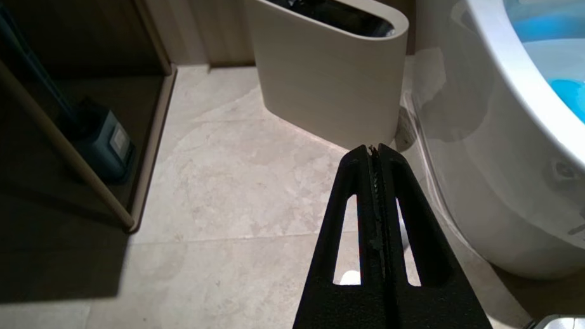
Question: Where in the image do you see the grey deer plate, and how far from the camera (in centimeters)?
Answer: grey deer plate not found

Question: what is distance between the spot at pixel [538, 108] and the spot at pixel [466, 79]
In centimeters, please.
Answer: 15.6

